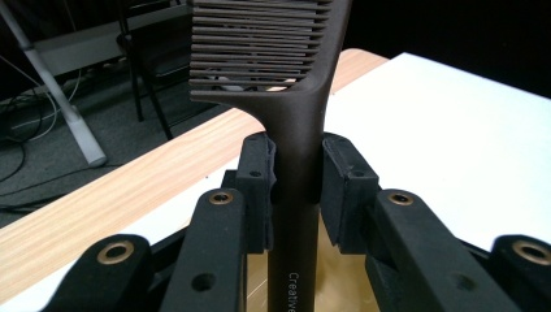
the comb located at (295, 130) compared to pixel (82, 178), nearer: The comb located at (295, 130).
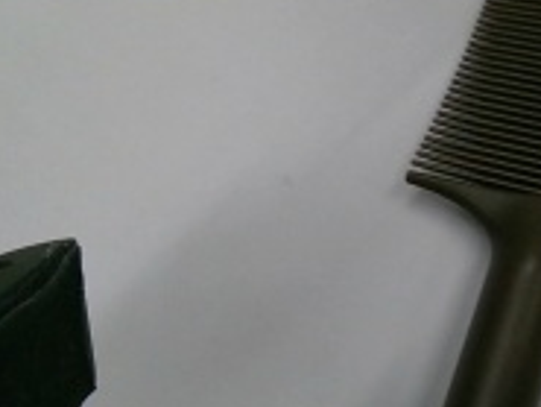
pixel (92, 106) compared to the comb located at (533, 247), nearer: The comb located at (533, 247).
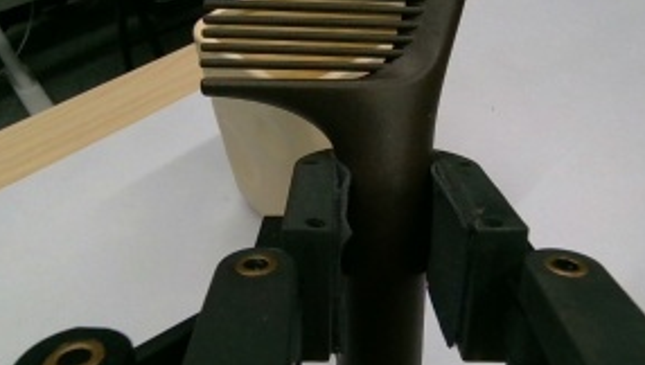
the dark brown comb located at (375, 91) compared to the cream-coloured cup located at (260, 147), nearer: The dark brown comb.
